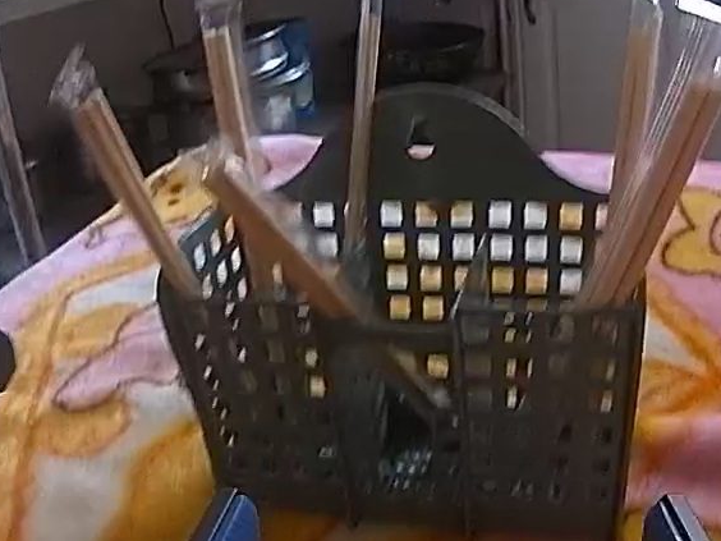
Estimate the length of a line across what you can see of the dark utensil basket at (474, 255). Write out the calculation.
Actual size ≈ 17.6 cm
Edges: (380, 521), (424, 86)
Apparent size = √((424 - 380)² + (521 - 86)²) = 437 px
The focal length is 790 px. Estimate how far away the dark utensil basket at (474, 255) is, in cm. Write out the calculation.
Distance from the camera = focal length × actual size / apparent size = 790 × 17.6 / 437 = 31.8 cm
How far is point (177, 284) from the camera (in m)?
0.278
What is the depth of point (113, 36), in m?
1.246
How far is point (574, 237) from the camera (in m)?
0.312
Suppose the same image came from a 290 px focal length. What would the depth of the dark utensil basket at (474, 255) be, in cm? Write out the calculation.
Distance from the camera = focal length × actual size / apparent size = 290 × 17.6 / 437 = 11.7 cm
